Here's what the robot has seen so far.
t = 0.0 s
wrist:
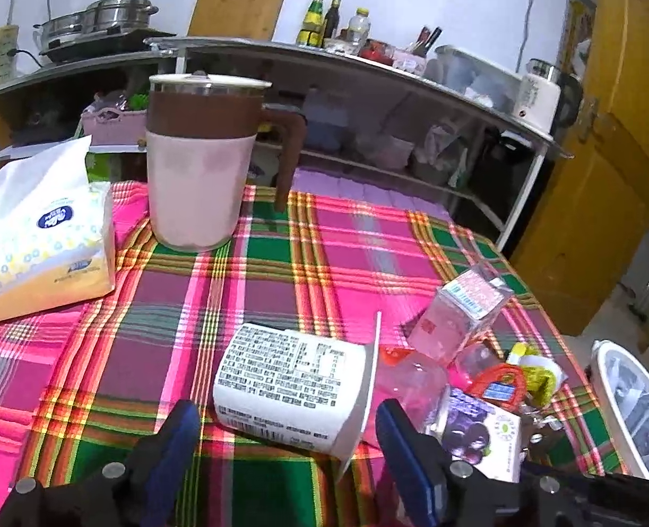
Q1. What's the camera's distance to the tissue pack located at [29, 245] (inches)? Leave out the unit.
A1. 5.2

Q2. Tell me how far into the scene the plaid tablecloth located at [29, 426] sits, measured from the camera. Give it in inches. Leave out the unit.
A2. 3.8

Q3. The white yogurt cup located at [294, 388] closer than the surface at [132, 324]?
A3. yes

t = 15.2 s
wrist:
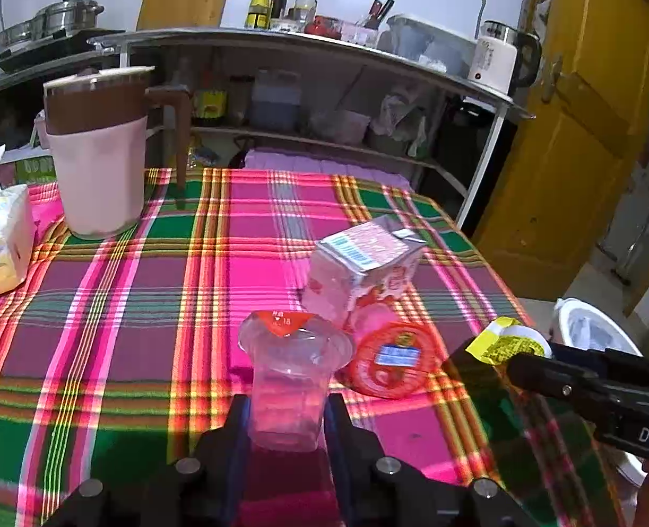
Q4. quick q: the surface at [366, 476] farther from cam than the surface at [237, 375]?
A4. no

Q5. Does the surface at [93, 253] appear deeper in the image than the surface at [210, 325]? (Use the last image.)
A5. yes

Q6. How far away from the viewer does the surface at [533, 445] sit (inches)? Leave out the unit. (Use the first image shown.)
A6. 6.1

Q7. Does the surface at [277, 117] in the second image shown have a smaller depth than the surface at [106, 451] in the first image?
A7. no

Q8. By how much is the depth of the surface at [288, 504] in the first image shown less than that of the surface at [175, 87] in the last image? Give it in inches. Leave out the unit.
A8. 4.0

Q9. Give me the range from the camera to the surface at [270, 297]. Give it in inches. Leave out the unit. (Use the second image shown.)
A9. 8.2

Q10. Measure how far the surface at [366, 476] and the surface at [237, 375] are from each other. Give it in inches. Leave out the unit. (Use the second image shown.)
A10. 4.1

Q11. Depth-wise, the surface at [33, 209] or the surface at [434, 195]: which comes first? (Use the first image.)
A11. surface at [33, 209]

